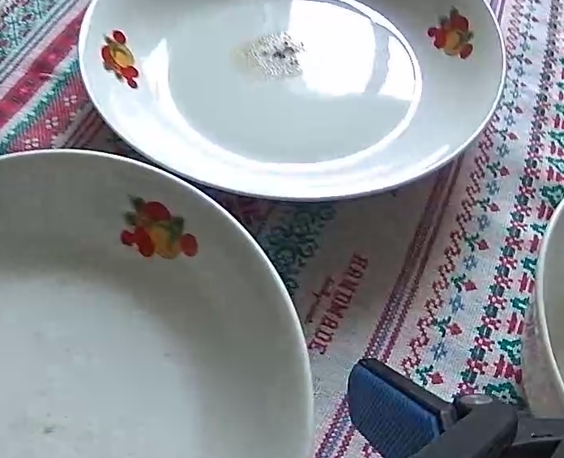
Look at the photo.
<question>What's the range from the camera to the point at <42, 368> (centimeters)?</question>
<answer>19.6 centimeters</answer>
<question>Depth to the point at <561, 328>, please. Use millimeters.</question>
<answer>203 millimeters</answer>
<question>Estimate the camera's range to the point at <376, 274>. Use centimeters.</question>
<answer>21.9 centimeters</answer>
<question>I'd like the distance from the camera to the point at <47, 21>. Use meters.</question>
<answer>0.293 meters</answer>
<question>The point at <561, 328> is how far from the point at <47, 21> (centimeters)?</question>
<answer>28.6 centimeters</answer>
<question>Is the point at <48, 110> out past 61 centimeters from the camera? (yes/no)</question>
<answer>no</answer>
